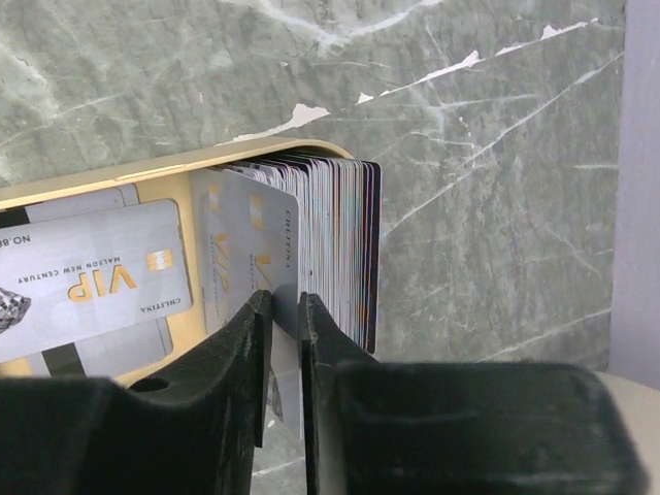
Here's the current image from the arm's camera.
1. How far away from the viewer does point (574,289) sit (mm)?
That's 414 mm.
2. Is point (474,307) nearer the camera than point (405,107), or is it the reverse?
Point (405,107) is closer to the camera.
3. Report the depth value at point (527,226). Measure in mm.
Roughly 352 mm.
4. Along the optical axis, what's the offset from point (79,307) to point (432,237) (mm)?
115 mm more distance.
